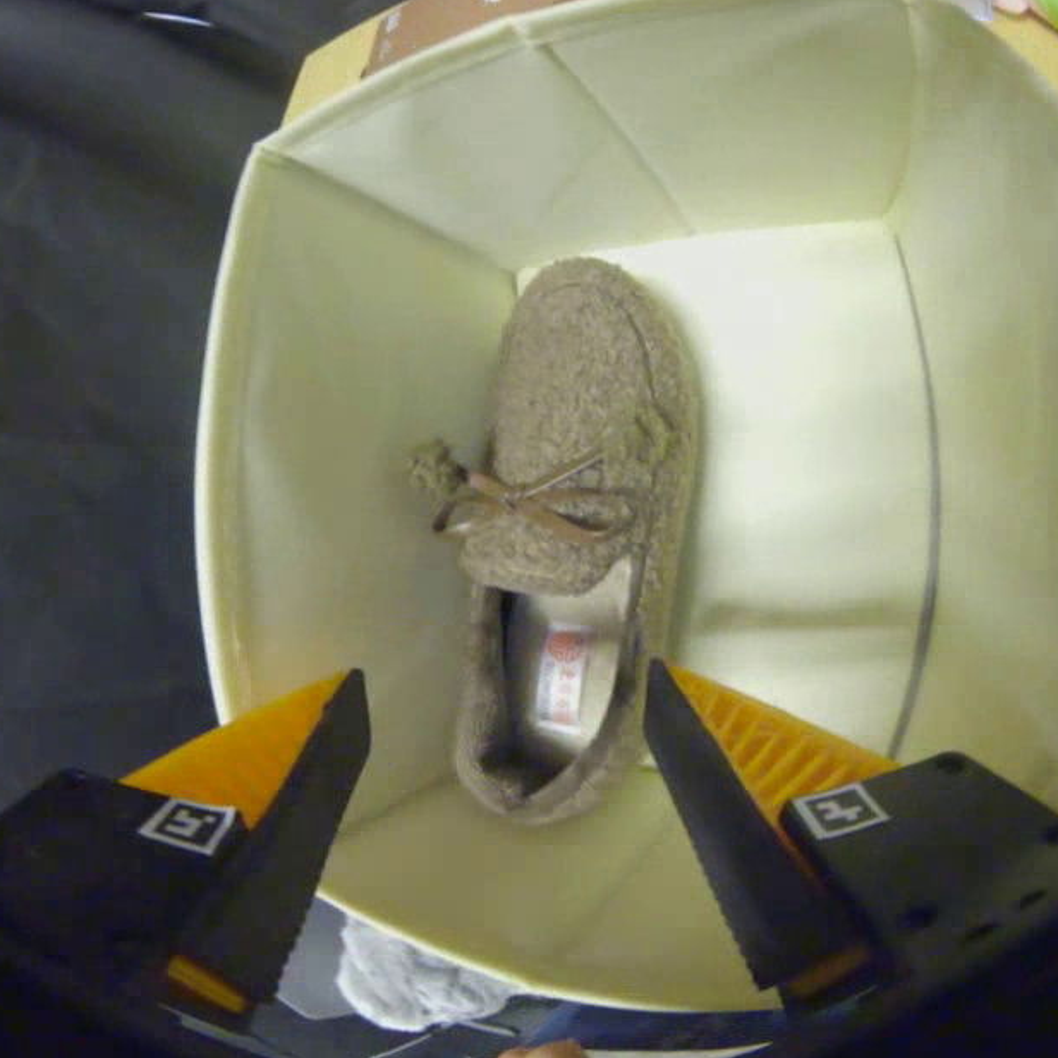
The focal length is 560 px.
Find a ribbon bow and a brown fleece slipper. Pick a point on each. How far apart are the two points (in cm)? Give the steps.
Ribbon bow: pixel (486, 500), depth: about 18.5 cm
Brown fleece slipper: pixel (571, 521), depth: about 17.1 cm
Gap across the image: about 2.7 cm
Depth gap = 18.5 - 17.1 = 1.4 cm
Total distance = sqrt(gap across the image^2 + depth gap^2) = sqrt(2.7^2 + 1.4^2) = 3.0 cm
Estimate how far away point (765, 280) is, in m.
0.211
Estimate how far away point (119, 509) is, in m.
0.447
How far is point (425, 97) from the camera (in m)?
0.122
